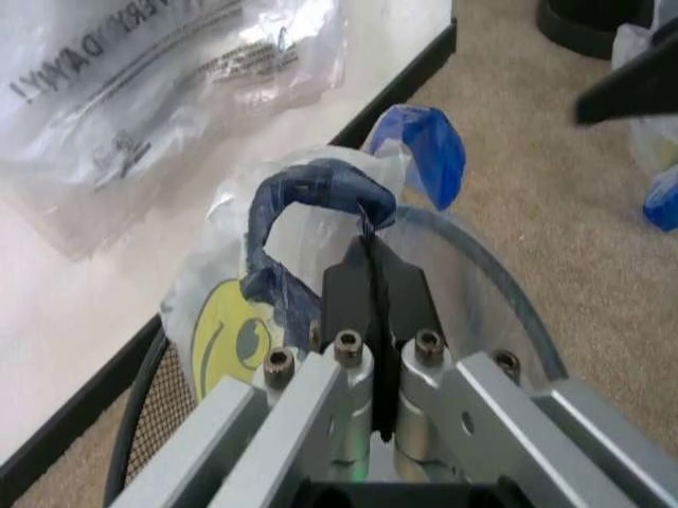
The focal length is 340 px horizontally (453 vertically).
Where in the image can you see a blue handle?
(307, 196)

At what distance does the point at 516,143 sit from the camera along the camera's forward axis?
581 millimetres

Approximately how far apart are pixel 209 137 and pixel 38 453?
0.393 m

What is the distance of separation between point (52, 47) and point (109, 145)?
0.223 ft

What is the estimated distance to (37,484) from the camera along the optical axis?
0.463 metres

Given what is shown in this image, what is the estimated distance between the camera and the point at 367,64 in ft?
1.868

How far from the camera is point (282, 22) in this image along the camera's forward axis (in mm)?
341

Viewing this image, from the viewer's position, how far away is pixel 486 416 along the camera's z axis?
0.068m

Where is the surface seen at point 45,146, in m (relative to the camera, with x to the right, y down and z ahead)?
(-0.243, -0.070, 0.284)

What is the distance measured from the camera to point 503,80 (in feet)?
2.151

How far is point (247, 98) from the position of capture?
0.380 metres

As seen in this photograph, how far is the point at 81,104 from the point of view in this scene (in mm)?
296

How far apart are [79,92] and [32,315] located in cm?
21.5

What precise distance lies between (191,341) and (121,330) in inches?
13.47

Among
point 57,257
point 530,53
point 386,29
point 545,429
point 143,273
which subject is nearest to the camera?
point 545,429

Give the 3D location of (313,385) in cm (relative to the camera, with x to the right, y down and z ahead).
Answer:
(-0.5, 2.1, 7.4)

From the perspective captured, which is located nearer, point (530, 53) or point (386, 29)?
point (386, 29)

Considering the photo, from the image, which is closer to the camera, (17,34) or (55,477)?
(17,34)
